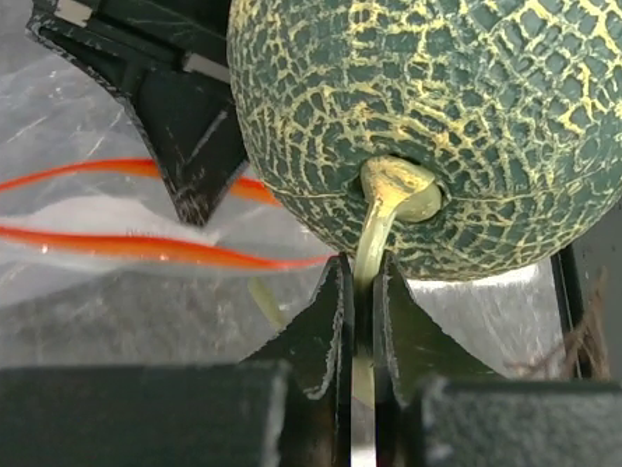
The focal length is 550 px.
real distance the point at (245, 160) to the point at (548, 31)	0.181 meters.
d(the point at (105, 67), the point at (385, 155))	0.139 meters.
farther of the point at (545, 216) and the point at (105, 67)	The point at (105, 67).
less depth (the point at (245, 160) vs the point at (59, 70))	The point at (245, 160).
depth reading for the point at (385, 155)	0.120 meters.
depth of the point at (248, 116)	0.139 meters.
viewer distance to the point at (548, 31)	0.101 meters.
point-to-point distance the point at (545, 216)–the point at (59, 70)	0.384 meters.
